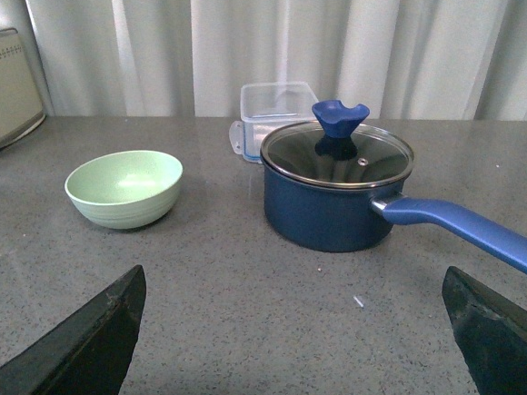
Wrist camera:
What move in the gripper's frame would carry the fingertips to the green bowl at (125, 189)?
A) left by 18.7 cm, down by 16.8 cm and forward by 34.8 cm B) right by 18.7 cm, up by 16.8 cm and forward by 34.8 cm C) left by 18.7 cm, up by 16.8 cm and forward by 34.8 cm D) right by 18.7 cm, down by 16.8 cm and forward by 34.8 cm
A)
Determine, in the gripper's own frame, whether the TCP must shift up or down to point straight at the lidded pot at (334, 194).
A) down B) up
A)
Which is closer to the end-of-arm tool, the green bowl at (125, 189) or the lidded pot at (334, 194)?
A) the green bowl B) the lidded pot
B)
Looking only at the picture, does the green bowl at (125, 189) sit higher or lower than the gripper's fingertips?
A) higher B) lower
A)
